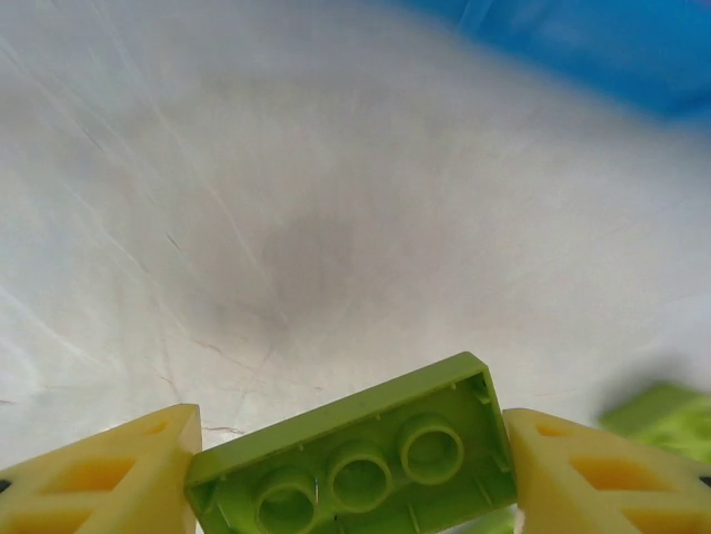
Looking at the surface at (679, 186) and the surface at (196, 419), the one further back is the surface at (679, 186).
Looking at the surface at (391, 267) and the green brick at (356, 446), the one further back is the surface at (391, 267).
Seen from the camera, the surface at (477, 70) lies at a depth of 155mm.
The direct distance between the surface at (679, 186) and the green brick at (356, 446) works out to 162mm.
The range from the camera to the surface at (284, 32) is 148mm.
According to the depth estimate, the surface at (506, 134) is 156mm from the camera.
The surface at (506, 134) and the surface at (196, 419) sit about 136mm from each other.
